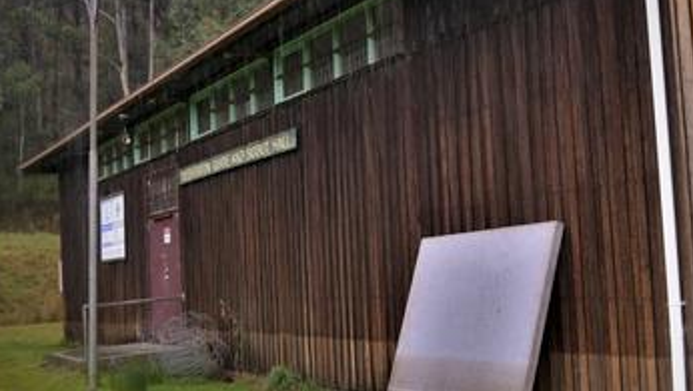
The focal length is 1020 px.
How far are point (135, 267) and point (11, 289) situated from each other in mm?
15214

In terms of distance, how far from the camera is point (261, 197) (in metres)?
12.6

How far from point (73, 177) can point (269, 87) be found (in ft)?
36.3

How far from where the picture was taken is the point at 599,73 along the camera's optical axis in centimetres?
686

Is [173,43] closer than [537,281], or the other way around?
[537,281]

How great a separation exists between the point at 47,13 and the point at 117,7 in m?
7.68

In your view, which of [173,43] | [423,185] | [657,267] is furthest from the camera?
[173,43]

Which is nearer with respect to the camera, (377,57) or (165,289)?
(377,57)

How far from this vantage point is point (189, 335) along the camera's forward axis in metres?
14.1

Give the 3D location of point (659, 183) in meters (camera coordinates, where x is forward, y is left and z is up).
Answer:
(6.23, -1.95, 0.07)

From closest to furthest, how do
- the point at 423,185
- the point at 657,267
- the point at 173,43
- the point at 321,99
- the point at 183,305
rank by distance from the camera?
the point at 657,267
the point at 423,185
the point at 321,99
the point at 183,305
the point at 173,43

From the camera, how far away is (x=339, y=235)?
10.6m

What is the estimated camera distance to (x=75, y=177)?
2219 cm

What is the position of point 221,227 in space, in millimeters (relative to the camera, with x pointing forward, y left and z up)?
(13926, 1663, -423)

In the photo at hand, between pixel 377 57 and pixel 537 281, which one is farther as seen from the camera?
pixel 377 57

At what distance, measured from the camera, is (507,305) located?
720 cm

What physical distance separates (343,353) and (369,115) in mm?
2428

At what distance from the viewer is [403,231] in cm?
937

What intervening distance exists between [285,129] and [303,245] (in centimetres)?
141

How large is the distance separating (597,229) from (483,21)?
2172 millimetres

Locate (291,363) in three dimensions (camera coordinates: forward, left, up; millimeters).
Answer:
(11761, 612, -1899)

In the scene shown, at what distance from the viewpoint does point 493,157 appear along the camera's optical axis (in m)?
7.99

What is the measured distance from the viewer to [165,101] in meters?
16.1
